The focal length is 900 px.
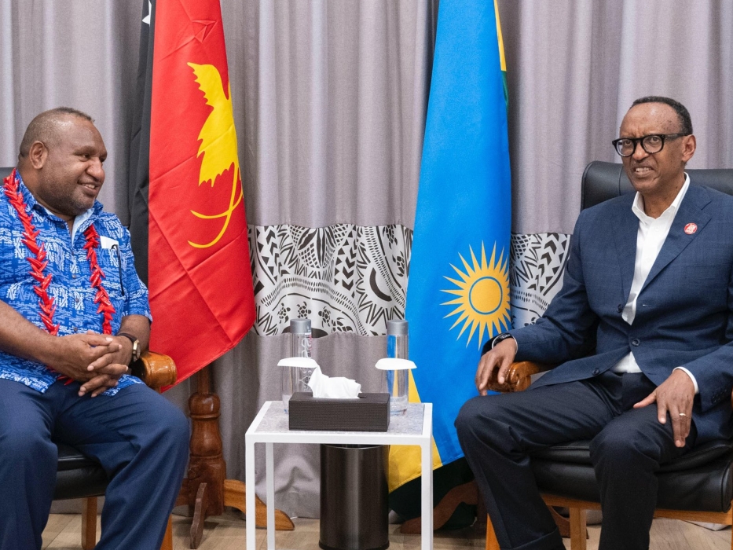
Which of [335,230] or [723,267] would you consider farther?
[335,230]

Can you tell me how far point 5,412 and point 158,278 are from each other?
75 cm

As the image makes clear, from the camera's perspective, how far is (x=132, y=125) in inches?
115

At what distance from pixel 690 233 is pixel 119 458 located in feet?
4.77

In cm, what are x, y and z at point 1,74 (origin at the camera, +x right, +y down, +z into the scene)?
(-119, -65, 291)

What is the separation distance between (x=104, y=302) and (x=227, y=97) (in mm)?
765

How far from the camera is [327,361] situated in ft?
9.75

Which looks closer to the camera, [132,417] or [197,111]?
[132,417]

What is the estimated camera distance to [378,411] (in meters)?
2.05

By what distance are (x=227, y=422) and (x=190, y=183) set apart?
85 cm

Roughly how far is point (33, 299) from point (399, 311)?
1.18 metres

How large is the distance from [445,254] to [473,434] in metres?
0.66

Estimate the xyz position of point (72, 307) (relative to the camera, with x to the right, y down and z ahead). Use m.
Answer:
(-0.75, 0.08, 2.27)

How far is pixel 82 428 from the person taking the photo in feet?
6.99

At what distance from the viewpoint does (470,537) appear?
280 cm

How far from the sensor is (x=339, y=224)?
115 inches

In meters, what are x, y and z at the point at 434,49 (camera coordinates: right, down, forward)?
(0.22, -0.72, 2.89)

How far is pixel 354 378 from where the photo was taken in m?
2.97

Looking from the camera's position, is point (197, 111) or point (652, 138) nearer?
point (652, 138)

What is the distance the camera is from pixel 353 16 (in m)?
2.91

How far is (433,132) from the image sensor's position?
2643mm
